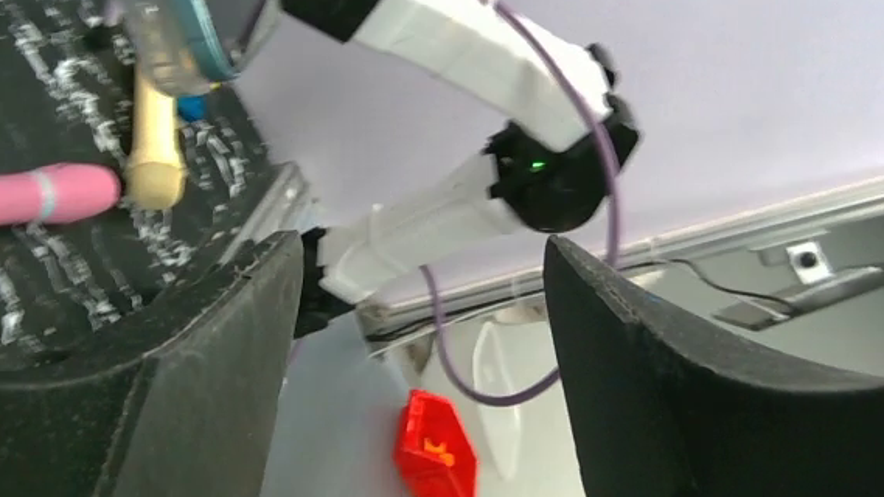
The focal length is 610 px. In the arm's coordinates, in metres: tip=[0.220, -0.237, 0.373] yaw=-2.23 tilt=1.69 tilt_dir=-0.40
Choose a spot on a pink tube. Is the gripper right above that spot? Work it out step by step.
Pink tube: at (58, 193)
Going straight down, the gripper lands: left of the picture
Error right in the picture: about 0.036 m
Error up in the picture: about 0.239 m
Picture right, in the arm's axes = (cos(yaw), sin(yaw)) = (cos(-2.23), sin(-2.23)) = (-0.612, -0.790)
Picture up, in the arm's axes = (-sin(yaw), cos(yaw)) = (0.790, -0.612)
Move = error right * picture right + error up * picture up = 0.036 * (-0.612, -0.790) + 0.239 * (0.790, -0.612) = (0.167, -0.175) m
Goal = tip + move = (0.220, -0.237) + (0.167, -0.175) = (0.387, -0.412) m
Length of the move = sqrt(0.167^2 + (-0.175)^2) = 0.242 m
Lined up (within 0.02 m)? 0.242 >= 0.02, so no
